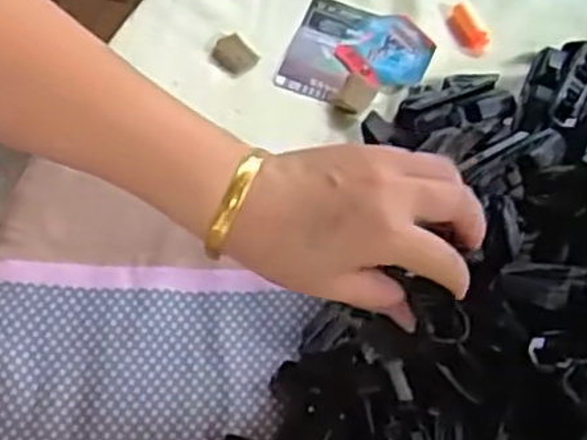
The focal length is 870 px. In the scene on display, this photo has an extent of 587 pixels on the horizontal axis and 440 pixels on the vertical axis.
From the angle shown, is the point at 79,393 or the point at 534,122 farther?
the point at 534,122

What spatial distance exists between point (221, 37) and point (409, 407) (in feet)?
0.861

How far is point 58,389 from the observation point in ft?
1.486

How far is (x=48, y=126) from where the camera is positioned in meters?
0.358

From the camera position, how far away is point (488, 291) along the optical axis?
480mm

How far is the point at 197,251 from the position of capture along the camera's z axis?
0.490 metres

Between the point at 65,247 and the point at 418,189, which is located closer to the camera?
the point at 418,189

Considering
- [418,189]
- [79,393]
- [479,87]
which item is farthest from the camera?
[479,87]

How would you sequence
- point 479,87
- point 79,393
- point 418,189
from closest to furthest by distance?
point 418,189, point 79,393, point 479,87

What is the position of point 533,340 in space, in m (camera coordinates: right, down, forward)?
(0.123, 0.061, 0.463)

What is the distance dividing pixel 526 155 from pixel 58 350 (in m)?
0.293

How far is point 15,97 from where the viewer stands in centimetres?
34.7

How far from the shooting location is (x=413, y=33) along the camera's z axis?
0.595 meters

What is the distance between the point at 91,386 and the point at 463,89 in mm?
296

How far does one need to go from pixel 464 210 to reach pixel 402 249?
4.0 cm

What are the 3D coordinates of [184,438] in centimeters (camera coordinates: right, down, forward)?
(-5.7, 11.3, 45.4)

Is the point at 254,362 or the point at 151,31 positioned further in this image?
the point at 151,31

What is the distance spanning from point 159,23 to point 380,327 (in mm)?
247

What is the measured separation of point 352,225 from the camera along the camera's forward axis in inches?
15.34

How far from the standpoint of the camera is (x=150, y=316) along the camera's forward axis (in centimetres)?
47.5

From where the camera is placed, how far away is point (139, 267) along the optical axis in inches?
19.01

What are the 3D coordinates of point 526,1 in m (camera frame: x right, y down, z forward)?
(0.167, -0.157, 0.631)

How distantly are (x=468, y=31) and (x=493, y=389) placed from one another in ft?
0.853
